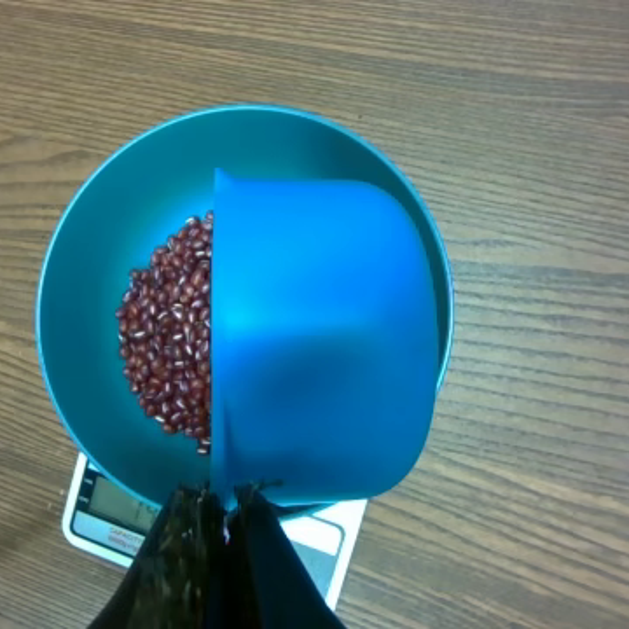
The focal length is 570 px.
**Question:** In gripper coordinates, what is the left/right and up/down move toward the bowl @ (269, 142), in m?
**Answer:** right by 0.015 m, up by 0.035 m

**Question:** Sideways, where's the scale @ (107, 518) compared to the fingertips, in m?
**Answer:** left by 0.069 m

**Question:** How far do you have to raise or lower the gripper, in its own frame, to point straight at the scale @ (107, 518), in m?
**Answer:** down by 0.160 m

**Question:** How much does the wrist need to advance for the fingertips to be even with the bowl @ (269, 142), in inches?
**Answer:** 7.3 in

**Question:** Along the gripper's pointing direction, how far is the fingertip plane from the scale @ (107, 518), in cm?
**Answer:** 16.2 cm

